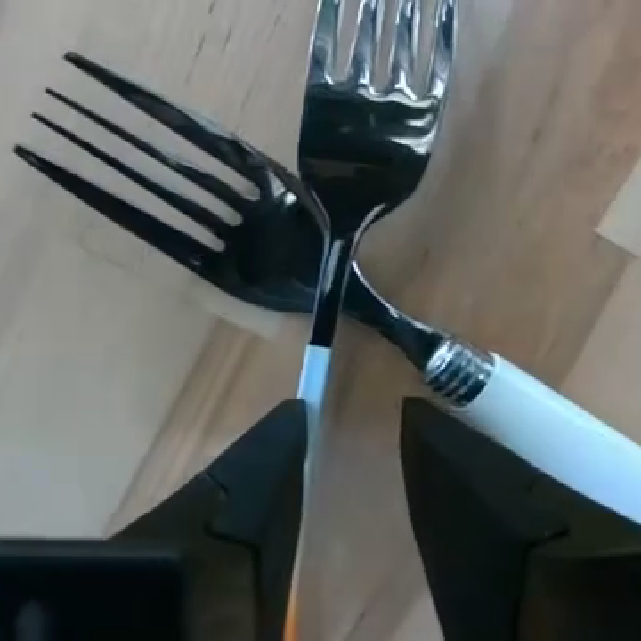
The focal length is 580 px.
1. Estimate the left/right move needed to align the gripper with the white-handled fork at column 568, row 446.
I'd say 3.7 cm right.
